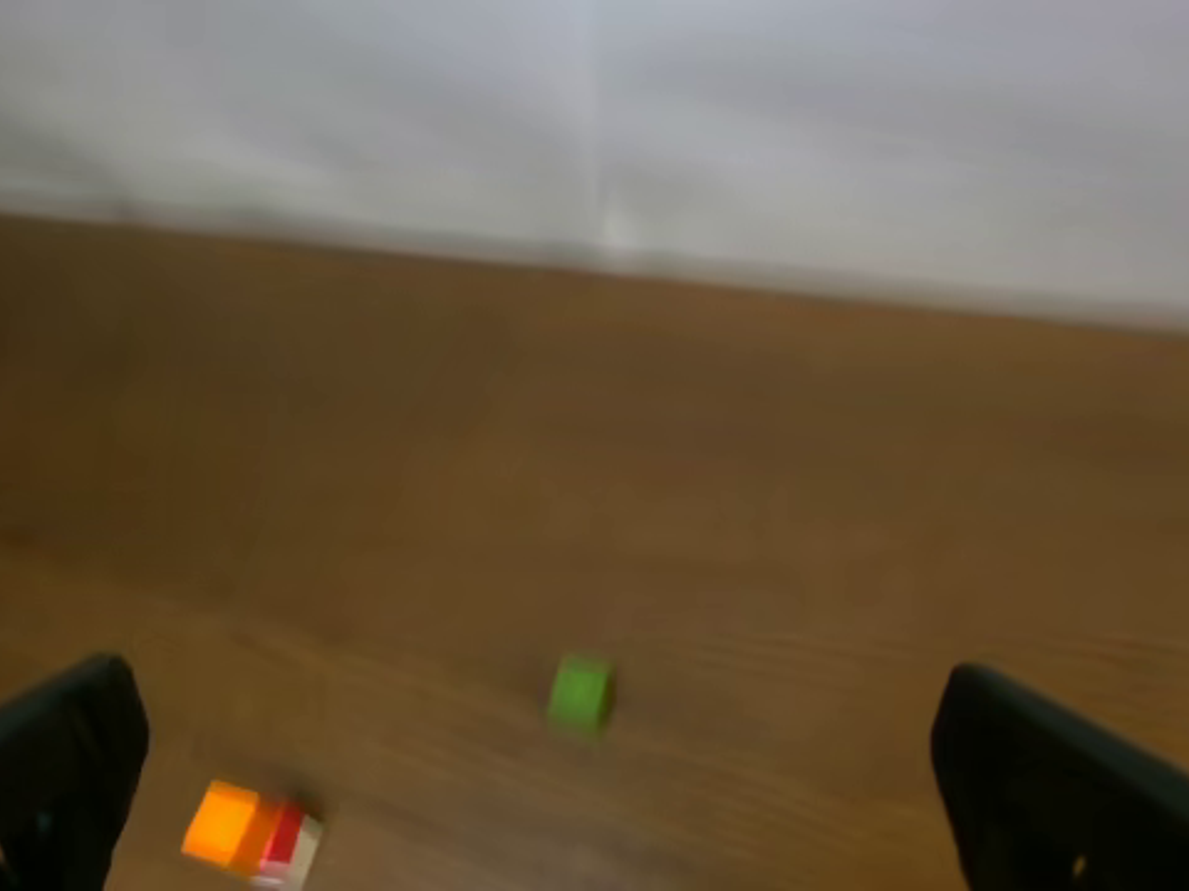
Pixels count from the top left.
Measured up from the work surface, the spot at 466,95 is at 12.6 centimeters.
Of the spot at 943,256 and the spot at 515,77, the spot at 515,77 is higher.
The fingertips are 33.9 centimeters off the work surface.
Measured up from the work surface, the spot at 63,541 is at 0.0 centimeters.
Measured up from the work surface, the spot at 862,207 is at 5.5 centimeters.
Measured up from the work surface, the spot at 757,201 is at 5.3 centimeters.
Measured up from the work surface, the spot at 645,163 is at 7.7 centimeters.
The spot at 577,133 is 10.0 centimeters above the work surface.
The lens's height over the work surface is 43.5 centimeters.
